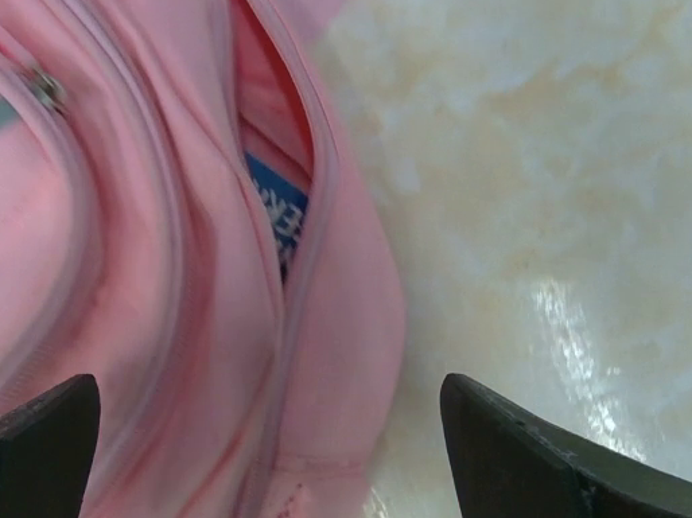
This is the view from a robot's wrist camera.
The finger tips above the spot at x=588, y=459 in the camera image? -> Yes.
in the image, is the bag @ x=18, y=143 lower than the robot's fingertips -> No.
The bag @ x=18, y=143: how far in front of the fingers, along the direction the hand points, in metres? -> 0.059 m.
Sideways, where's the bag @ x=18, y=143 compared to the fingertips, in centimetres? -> 7.1 cm to the left.
